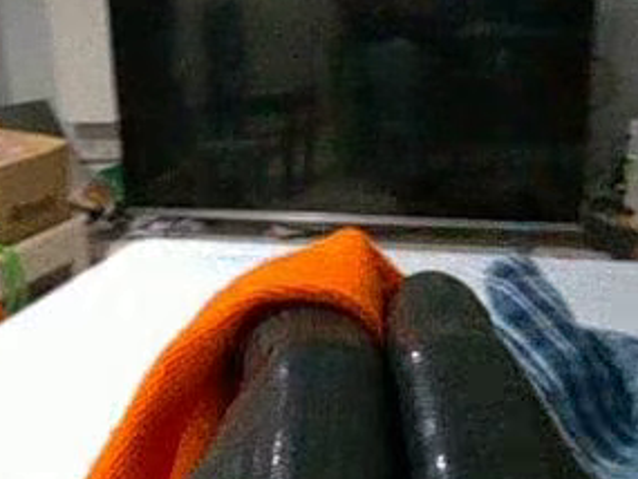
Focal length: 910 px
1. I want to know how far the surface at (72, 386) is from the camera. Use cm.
55.5 cm.
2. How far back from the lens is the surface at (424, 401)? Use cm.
7.3 cm.
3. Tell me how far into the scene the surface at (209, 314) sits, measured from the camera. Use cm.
9.2 cm.
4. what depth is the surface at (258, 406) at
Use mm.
73 mm.
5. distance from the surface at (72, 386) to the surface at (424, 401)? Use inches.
20.2 in.
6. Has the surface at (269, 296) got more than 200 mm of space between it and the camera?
No.
